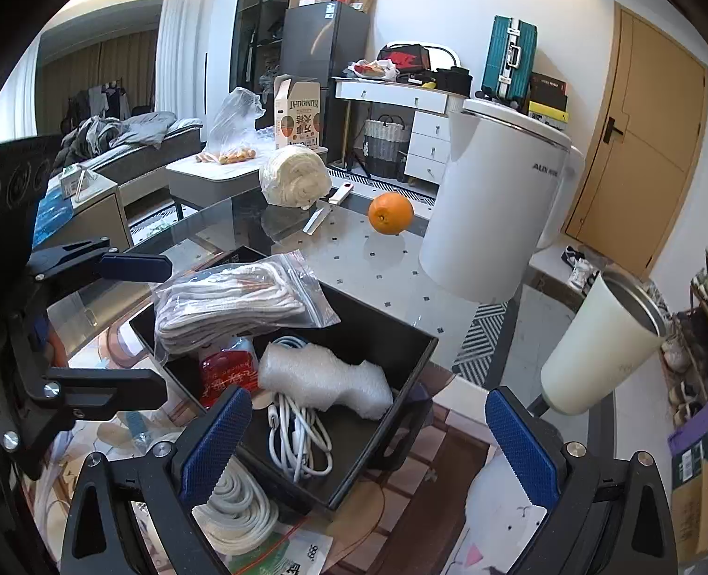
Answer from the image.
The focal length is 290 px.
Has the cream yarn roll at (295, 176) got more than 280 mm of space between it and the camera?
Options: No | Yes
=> Yes
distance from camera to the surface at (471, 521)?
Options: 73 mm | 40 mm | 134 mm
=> 134 mm
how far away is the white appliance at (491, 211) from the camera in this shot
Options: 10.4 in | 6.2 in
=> 10.4 in
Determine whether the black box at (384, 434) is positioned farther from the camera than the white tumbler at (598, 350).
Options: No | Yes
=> No
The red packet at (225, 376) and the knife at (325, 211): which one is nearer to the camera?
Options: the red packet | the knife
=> the red packet
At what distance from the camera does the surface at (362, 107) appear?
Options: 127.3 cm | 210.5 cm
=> 210.5 cm
